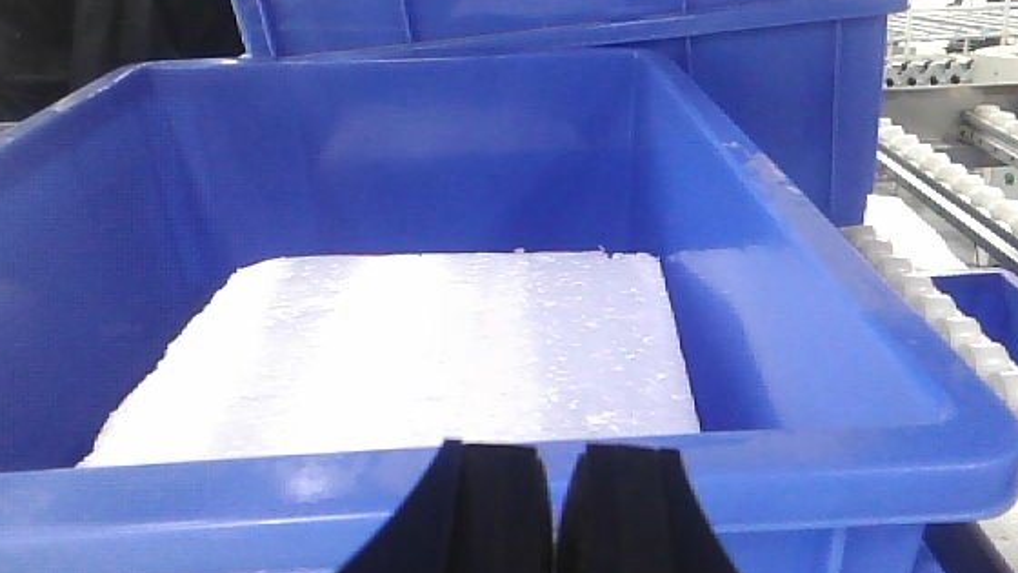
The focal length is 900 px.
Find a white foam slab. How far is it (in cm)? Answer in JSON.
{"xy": [328, 353], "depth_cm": 42.9}
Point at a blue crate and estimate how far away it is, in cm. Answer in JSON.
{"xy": [849, 435], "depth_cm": 19.0}
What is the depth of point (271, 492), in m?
0.176
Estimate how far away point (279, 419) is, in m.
0.374
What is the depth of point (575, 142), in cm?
61.7
